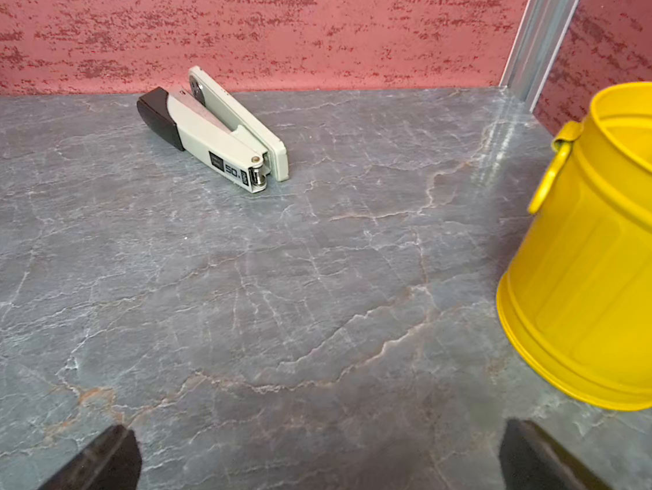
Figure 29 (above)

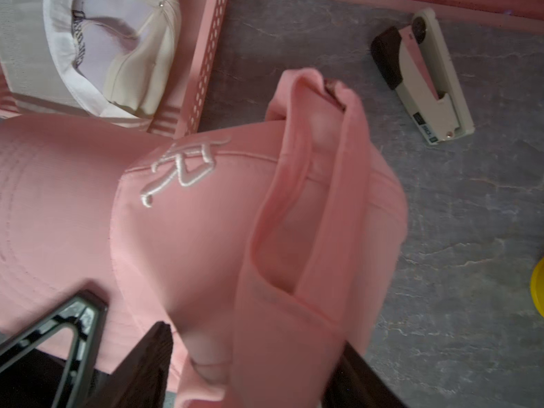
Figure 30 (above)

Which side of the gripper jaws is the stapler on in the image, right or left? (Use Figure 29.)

left

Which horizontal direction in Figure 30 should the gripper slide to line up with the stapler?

right

